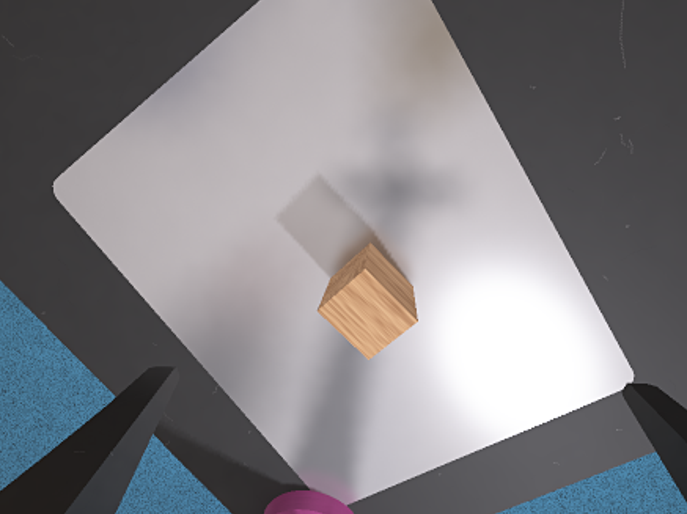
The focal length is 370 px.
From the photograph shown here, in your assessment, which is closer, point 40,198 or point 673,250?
point 673,250

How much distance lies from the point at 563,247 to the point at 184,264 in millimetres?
260

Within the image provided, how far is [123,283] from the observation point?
0.923ft

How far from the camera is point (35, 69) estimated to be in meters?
0.237

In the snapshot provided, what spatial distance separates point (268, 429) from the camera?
0.310 meters

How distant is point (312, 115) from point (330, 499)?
1.030ft

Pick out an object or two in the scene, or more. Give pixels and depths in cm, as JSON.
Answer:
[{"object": "block", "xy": [370, 302], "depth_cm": 20.6}]

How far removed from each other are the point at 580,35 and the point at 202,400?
1.188 feet

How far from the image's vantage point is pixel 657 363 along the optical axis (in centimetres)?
24.9

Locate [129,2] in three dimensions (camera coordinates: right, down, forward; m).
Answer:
(-0.125, -0.150, 0.217)

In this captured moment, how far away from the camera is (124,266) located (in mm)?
276

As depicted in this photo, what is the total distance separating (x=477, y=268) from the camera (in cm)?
24.3

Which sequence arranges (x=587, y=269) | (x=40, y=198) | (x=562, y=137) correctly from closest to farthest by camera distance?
1. (x=562, y=137)
2. (x=587, y=269)
3. (x=40, y=198)

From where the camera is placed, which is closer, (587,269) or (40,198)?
(587,269)

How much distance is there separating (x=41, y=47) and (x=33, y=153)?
68mm

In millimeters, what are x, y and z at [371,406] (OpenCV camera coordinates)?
(23, 117, 290)

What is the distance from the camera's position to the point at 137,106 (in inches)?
9.32

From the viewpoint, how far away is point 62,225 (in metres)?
0.272
